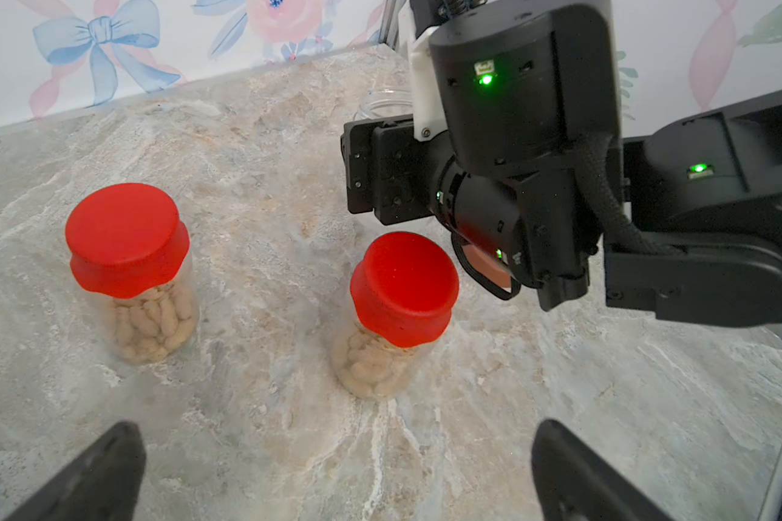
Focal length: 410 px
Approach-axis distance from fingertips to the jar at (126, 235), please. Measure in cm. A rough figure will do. 15 cm
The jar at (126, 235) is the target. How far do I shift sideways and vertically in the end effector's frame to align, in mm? Left by 129 mm, then down by 39 mm
